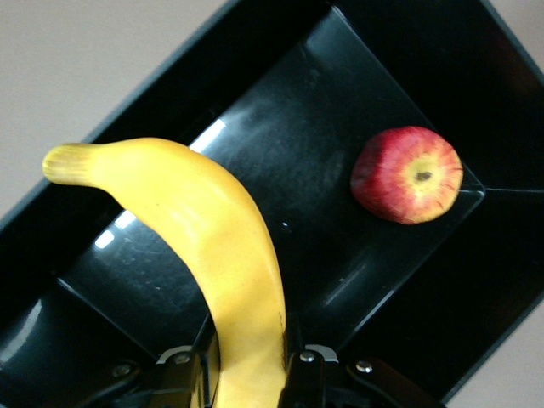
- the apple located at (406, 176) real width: 0.07 m
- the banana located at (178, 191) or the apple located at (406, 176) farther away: the apple
